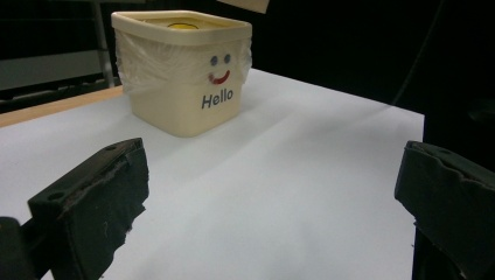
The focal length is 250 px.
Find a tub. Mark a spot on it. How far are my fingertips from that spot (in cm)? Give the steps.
Where the fingertips would meet: at (269, 156), depth ≈ 11.4 cm
Tub: at (183, 70), depth ≈ 31.8 cm
Forward = object depth - fingertip depth = 31.8 - 11.4 = 20.4 cm
Right of the fingertips ≈ -9.0 cm
Down from the fingertips ≈ -9.5 cm
Total distance = √(forward² + right² + down²) = √(20.4² + (-9.0)² + (-9.5)²) = 24.2 cm
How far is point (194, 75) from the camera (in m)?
0.325
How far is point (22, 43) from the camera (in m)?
1.556
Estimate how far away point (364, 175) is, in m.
0.332
